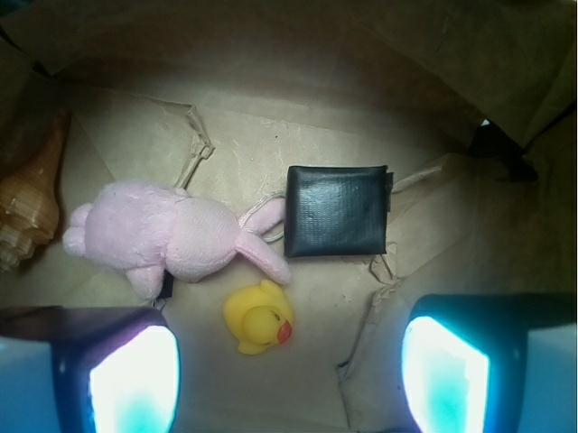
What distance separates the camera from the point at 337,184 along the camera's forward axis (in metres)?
0.139

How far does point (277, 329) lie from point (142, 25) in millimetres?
151

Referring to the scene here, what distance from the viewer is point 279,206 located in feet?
0.490

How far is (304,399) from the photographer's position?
0.498ft

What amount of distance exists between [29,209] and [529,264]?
0.789 feet

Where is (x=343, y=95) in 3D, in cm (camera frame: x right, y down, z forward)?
(3.7, -6.8, 16.0)

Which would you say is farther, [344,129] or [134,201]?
[344,129]

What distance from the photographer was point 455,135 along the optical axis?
15.7 centimetres

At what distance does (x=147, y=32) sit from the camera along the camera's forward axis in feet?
0.437

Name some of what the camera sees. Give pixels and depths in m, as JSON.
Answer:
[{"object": "duck", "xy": [259, 316], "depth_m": 0.135}]

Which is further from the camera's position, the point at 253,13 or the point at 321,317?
the point at 321,317

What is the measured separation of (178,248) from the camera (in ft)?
0.401

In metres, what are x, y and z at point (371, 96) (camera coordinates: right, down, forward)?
(0.052, -0.067, 0.157)

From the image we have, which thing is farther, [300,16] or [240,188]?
[240,188]

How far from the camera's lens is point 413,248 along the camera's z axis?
0.525 ft

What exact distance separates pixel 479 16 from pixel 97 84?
0.184 metres

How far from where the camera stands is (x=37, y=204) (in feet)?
0.446

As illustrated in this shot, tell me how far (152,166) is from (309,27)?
10.4cm
